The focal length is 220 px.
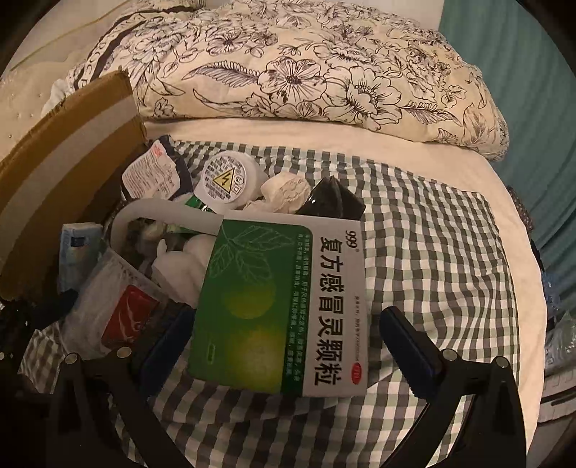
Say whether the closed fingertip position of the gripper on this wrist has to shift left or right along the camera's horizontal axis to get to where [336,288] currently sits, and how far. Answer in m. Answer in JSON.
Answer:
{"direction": "right", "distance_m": 0.021}

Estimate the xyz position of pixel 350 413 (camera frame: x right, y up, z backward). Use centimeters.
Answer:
(4.5, -12.1, -11.7)

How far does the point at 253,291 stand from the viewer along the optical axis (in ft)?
0.317

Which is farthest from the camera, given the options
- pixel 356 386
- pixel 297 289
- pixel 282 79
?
pixel 282 79

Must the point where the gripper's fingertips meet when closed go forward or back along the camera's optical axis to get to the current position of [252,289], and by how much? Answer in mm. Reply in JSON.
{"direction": "back", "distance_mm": 33}

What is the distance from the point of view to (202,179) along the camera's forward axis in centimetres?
14.6

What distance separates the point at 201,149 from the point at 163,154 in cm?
9.5

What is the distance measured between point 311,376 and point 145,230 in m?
0.175

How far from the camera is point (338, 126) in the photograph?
326 millimetres

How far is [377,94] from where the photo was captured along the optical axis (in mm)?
272

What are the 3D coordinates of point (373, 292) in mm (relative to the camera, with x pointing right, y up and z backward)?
(71, -42, -171)

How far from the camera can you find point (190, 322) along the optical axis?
0.094m

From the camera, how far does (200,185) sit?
0.150m

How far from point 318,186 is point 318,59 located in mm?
260

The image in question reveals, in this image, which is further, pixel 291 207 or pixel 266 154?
pixel 266 154

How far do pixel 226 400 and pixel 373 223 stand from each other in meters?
0.196

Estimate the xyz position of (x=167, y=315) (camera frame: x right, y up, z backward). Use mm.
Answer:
(-53, -33, -85)

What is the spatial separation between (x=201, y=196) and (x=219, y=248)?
0.063 metres

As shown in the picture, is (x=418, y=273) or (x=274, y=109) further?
(x=274, y=109)

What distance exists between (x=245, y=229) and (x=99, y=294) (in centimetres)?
10.9

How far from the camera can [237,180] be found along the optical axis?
14.3cm

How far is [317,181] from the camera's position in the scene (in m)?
0.235

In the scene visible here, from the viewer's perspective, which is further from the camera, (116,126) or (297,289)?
(116,126)

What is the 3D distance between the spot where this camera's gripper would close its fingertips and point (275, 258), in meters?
0.038

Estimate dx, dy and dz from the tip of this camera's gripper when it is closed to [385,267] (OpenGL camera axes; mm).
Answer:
(84, 14, -50)

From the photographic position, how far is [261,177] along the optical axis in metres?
0.152

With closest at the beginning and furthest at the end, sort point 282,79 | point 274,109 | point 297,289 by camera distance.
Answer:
point 297,289 < point 282,79 < point 274,109
